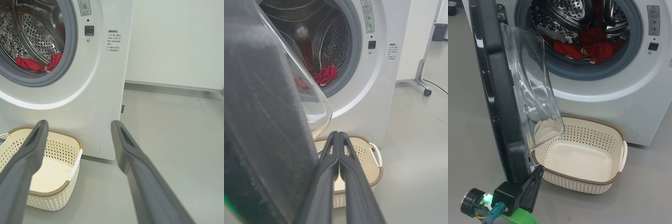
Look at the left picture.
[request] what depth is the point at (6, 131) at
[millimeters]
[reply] Its depth is about 580 millimeters.
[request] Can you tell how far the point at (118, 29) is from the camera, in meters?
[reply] Approximately 0.376 meters.
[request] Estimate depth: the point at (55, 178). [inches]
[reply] The depth is 20.9 inches.
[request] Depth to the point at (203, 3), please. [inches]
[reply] Depth: 34.1 inches.
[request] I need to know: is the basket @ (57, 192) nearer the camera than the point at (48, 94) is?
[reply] Yes.
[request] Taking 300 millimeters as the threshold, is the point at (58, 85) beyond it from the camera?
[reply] Yes.
